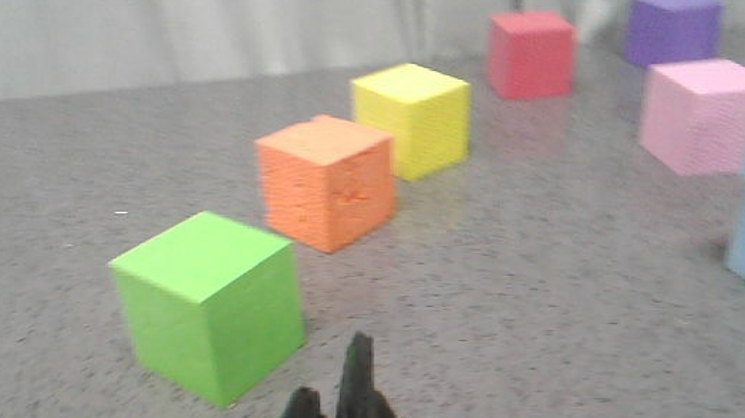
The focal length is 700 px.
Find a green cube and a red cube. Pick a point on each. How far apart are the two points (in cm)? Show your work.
Green cube: pixel (209, 295), depth ≈ 29.3 cm
Red cube: pixel (532, 43), depth ≈ 61.4 cm
Offset in the image plane ≈ 30.7 cm
Depth offset = 61.4 - 29.3 = 32.1 cm
Total distance = sqrt(offset in the image plane^2 + depth offset^2) = sqrt(30.7^2 + 32.1^2) = 44.4 cm
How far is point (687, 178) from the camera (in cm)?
49.7
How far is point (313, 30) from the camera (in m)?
0.725
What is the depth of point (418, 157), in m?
0.509
